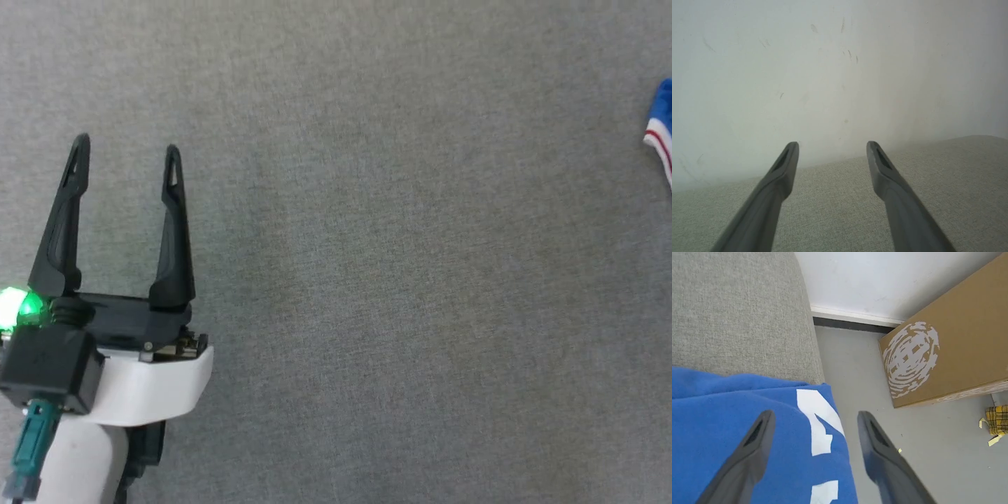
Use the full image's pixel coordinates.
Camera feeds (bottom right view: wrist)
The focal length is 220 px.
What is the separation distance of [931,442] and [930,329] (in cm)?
36.7

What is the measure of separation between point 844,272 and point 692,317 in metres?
0.418

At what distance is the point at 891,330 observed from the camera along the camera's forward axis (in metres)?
0.728

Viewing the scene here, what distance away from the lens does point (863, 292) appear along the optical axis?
59.9cm

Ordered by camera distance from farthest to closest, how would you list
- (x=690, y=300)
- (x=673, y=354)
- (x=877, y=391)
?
(x=877, y=391)
(x=690, y=300)
(x=673, y=354)

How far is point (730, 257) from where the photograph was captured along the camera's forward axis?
211 mm

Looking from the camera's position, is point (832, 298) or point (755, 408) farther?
point (832, 298)

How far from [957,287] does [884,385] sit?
0.321m

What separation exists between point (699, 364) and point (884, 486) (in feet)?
0.503

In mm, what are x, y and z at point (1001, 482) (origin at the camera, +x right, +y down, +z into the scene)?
(608, 396, 847)

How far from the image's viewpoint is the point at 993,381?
0.490 meters

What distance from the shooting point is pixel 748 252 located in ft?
0.752

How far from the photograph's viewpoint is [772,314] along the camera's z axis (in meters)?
0.214

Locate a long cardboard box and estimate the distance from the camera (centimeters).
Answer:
[989,328], 49.3 centimeters

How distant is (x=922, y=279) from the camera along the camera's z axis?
1.950ft

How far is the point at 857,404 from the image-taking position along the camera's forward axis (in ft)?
2.103

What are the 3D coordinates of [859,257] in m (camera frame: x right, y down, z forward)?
(0.040, -0.259, 0.480)

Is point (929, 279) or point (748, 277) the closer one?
point (748, 277)
